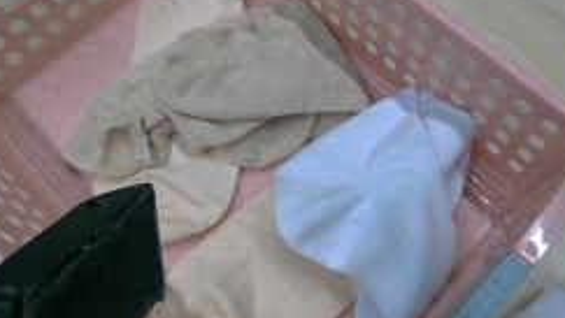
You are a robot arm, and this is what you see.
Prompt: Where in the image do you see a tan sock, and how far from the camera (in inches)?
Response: 217,89, 11.4 in

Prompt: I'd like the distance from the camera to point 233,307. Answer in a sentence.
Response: Measured from the camera, point 233,307 is 10.1 in away.

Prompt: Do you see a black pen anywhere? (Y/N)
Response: N

